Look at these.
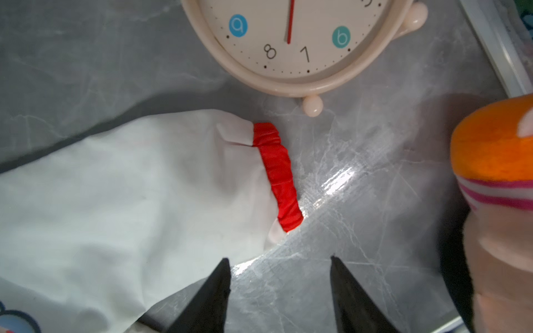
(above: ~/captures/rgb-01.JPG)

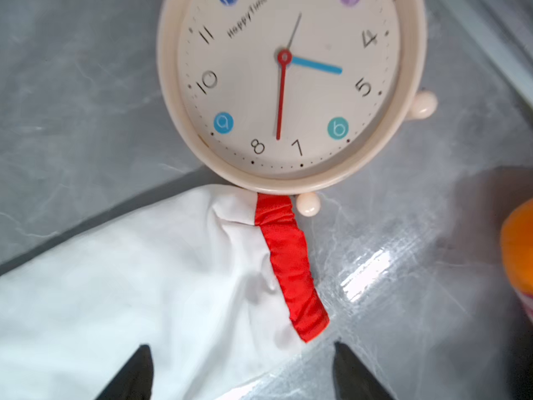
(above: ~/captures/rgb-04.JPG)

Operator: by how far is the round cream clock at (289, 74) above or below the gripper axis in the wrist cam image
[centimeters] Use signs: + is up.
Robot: +7.9
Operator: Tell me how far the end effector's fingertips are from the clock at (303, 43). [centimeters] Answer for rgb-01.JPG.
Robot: 11.6
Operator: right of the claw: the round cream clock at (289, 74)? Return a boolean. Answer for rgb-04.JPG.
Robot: True
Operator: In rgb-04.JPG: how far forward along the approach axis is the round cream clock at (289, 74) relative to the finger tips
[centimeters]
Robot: 8.6
